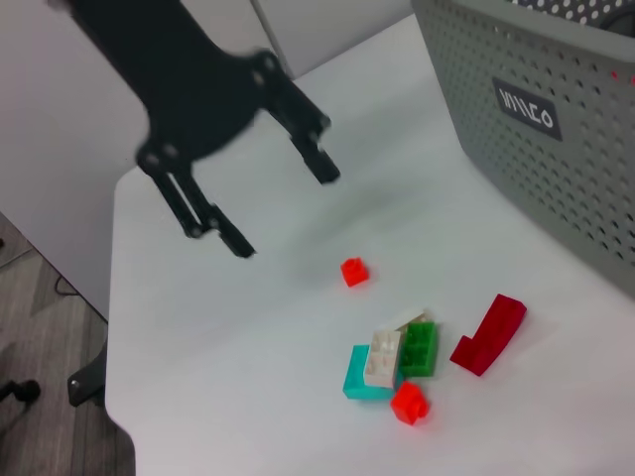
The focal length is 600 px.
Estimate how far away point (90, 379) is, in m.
1.605
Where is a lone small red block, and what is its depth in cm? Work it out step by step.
Pixel: (353, 272)
Edges: (348, 259), (360, 283)
Apparent span = √((360 − 348)² + (283 − 259)²) = 27 px
Real span ≈ 1.9 cm
Distance = focal length × real span / apparent span = 600 × 1.9 / 27 = 42.2 cm
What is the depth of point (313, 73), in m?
0.709
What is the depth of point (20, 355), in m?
2.085
